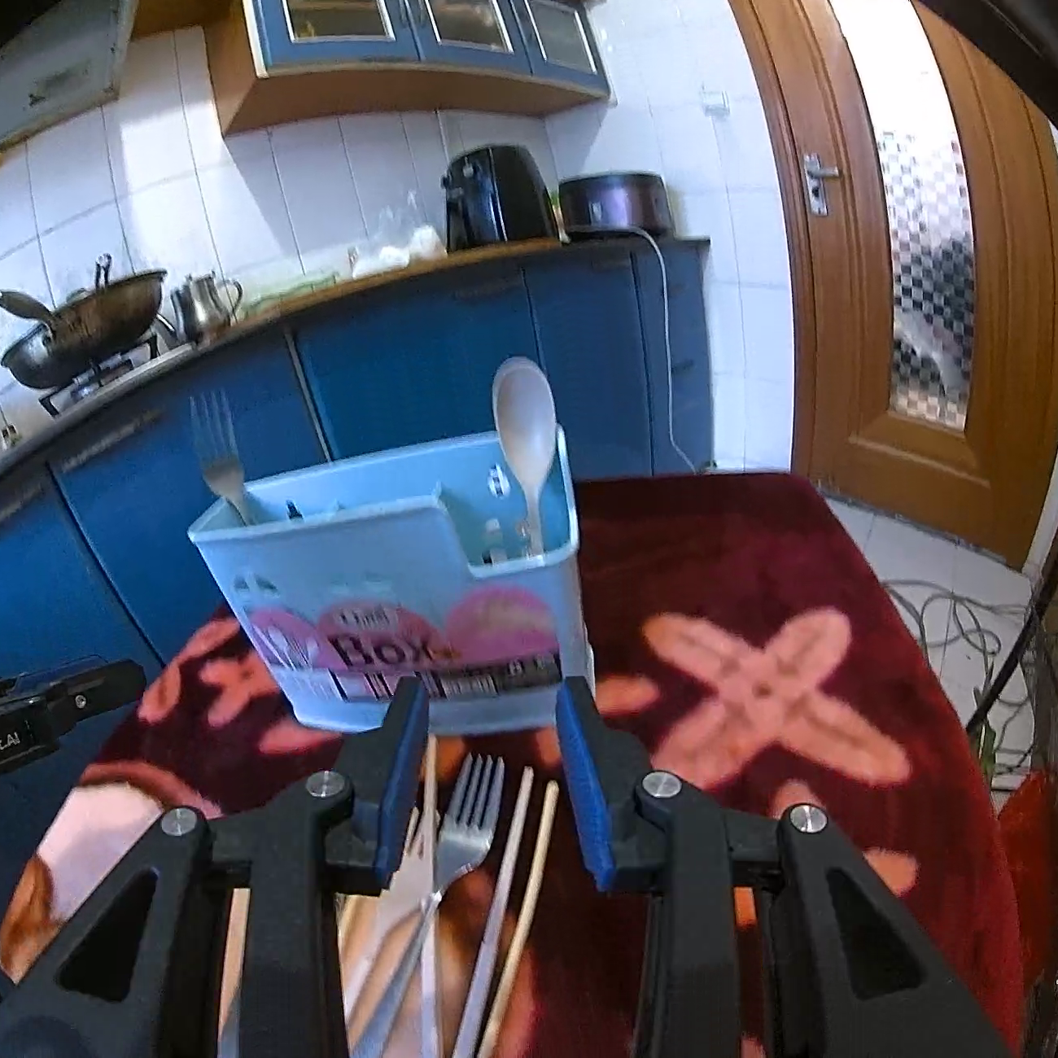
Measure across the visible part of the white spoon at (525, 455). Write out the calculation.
Real size ≈ 2.5 cm
Edges: (505, 459), (556, 449)
Apparent size = √((556 − 505)² + (459 − 449)²) = 52 px
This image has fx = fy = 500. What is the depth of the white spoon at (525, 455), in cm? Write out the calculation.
Distance from the camera = focal length × real size ÷ apparent size = 500 × 2.5 ÷ 52 = 24.0 cm
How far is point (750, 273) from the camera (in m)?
1.114
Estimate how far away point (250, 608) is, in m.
0.240
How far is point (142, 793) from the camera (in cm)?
24.1
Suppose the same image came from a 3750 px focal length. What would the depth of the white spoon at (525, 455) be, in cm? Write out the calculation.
Distance from the camera = focal length × real size ÷ apparent size = 3750 × 2.5 ÷ 52 = 180.3 cm
